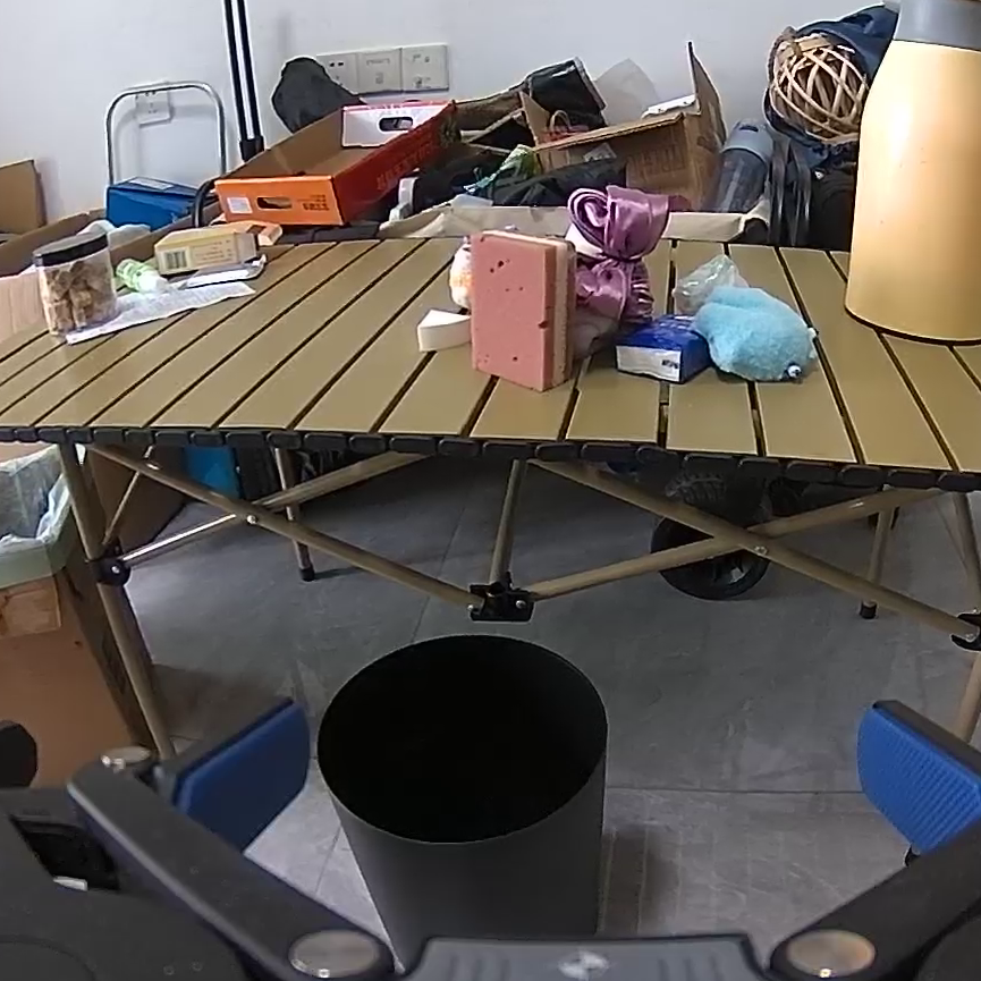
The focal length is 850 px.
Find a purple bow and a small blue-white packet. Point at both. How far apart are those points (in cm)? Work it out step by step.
Purple bow: pixel (614, 258), depth ≈ 60.9 cm
Small blue-white packet: pixel (661, 351), depth ≈ 58.2 cm
Gap in the image plane ≈ 8.2 cm
Depth gap = 60.9 − 58.2 = 2.7 cm
Straight-line distance = √(gap in the image plane² + depth gap²) = √(8.2² + 2.7²) = 8.6 cm
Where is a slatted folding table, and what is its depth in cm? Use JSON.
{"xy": [925, 416], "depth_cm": 54.6}
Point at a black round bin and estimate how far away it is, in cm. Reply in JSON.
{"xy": [463, 796], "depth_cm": 77.4}
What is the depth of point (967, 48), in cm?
56.2
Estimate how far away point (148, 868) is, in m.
0.07
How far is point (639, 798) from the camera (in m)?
0.89
